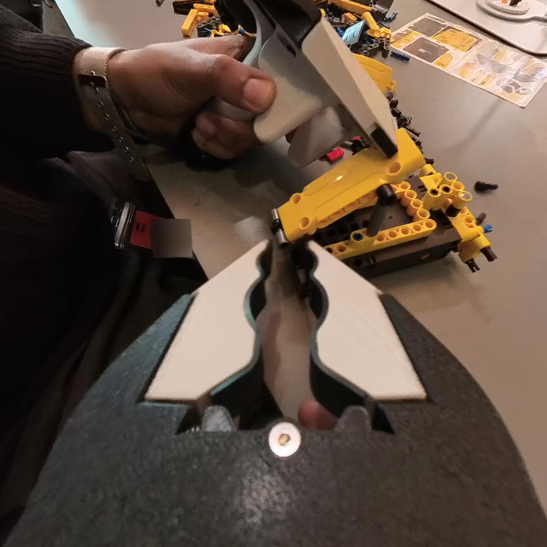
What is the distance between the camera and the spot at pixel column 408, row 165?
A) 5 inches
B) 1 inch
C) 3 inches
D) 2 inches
A)

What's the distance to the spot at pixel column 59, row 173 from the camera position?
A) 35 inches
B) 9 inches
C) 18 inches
B)

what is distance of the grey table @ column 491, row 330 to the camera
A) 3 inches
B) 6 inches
B)

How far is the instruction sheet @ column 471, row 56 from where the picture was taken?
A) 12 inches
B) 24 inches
A)

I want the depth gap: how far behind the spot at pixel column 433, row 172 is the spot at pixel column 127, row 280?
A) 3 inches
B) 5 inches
B)

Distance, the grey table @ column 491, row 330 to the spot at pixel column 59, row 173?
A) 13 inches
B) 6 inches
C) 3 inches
A)

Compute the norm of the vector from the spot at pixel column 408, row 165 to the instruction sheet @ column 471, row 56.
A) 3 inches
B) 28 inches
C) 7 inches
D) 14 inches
D)

